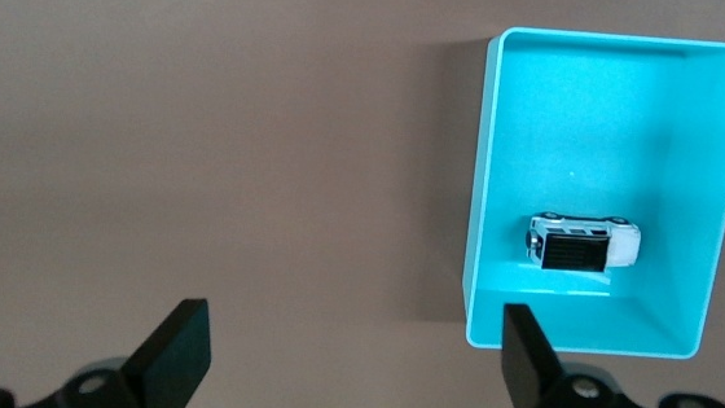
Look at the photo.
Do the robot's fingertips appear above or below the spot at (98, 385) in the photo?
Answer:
The robot's fingertips appear above the spot at (98, 385) in the photo.
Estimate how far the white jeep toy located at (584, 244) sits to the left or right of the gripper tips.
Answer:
The lateral shift required before the jaws line up with the white jeep toy located at (584, 244) is 21.3 cm right.
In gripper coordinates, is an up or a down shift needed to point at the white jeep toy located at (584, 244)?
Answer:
In the gripper frame, pointing straight at the white jeep toy located at (584, 244) requires the gripper to move down.
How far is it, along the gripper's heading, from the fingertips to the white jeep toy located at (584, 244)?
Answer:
Along the tool axis, the white jeep toy located at (584, 244) sits beyond the tool tip by 34.4 cm.
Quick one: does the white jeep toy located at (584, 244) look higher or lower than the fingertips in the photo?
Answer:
In the photo, the white jeep toy located at (584, 244) appears higher than the fingertips.
